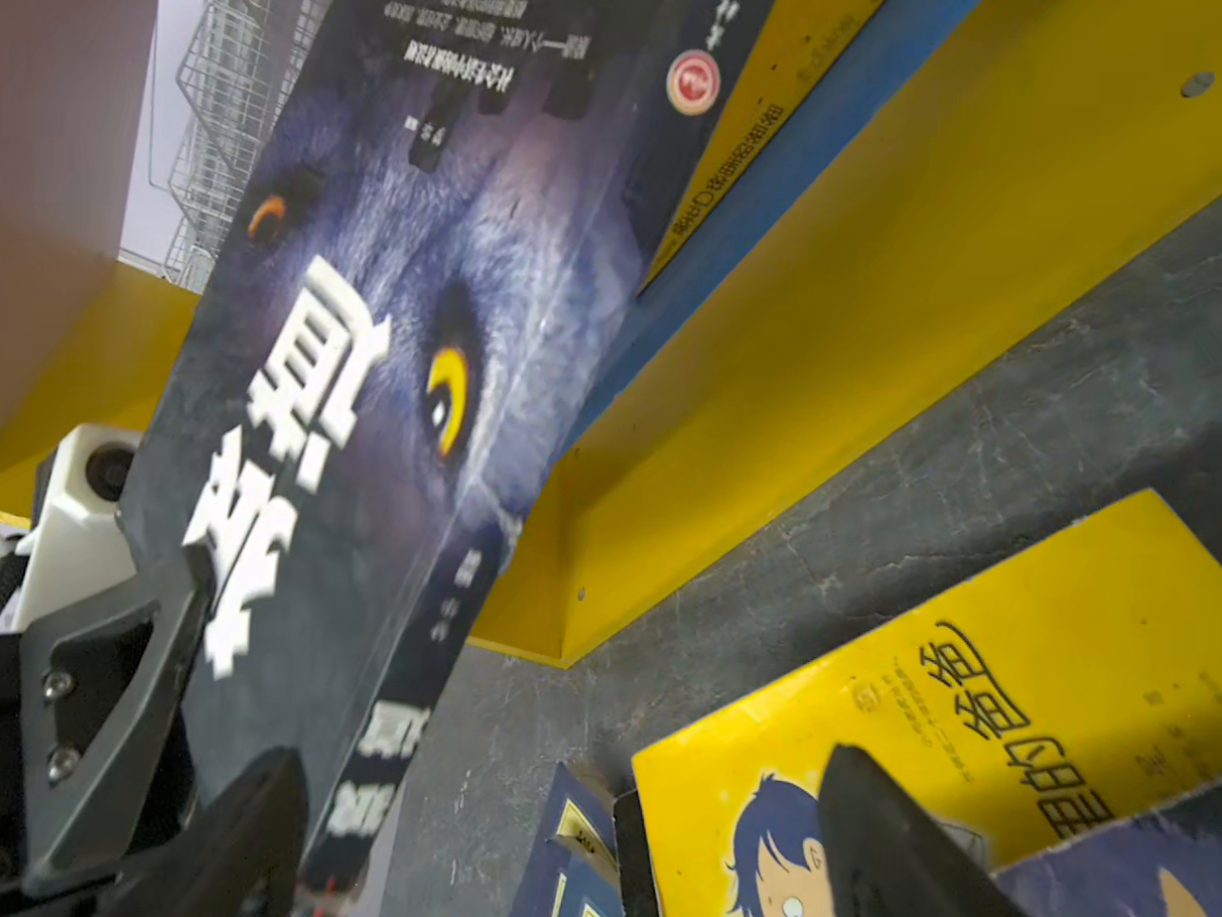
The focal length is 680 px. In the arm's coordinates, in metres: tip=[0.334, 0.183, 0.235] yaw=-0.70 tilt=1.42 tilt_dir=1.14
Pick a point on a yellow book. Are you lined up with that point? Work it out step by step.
Yellow book: pixel (1090, 681)
Spot straight below the gripper: (1125, 902)
Offset right in the image ≈ 0.005 m, after correcting for the viewing angle (in raw pixels, the point is left of the landing spot)
Offset up in the image ≈ 0.050 m
Image right, in the arm's axes = (cos(yaw), sin(yaw)) = (cos(-0.70), sin(-0.70)) = (0.765, -0.644)
Image up, in the arm's axes = (-sin(yaw), cos(yaw)) = (0.644, 0.765)
Move = offset right × image right + offset up × image up = 0.005 × (0.765, -0.644) + 0.050 × (0.644, 0.765) = (0.036, 0.035) m
New position = tip + move = (0.334, 0.183) + (0.036, 0.035) = (0.370, 0.218) m
Length of the move = √(0.036² + 0.035²) = 0.050 m
Lined up (within 0.02 m)? 0.050 ≥ 0.02, so no
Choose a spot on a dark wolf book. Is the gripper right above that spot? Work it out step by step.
Dark wolf book: pixel (553, 1)
Spot straight below the gripper: (1125, 902)
Offset right in the image ≈ 0.055 m, after correcting for the viewing angle (in raw pixels, the point is left of the landing spot)
Offset up in the image ≈ 0.109 m
Image right, in the arm's axes = (cos(yaw), sin(yaw)) = (cos(-0.70), sin(-0.70)) = (0.765, -0.644)
Image up, in the arm's axes = (-sin(yaw), cos(yaw)) = (0.644, 0.765)
Move = offset right × image right + offset up × image up = 0.055 × (0.765, -0.644) + 0.109 × (0.644, 0.765) = (0.112, 0.048) m
New position = tip + move = (0.334, 0.183) + (0.112, 0.048) = (0.446, 0.231) m
Length of the move = √(0.112² + 0.048²) = 0.122 m
Lined up (within 0.02 m)? 0.122 ≥ 0.02, so no
